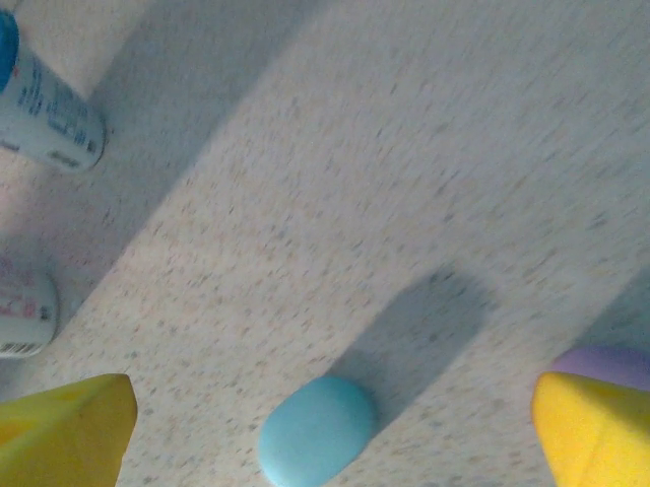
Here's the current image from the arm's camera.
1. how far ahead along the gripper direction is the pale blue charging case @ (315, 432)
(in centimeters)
5.7
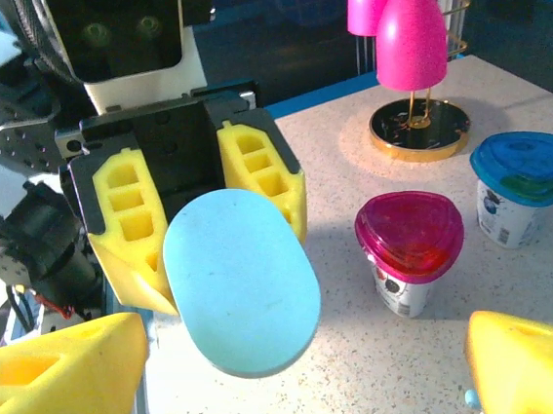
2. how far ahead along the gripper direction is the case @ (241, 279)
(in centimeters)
2.2
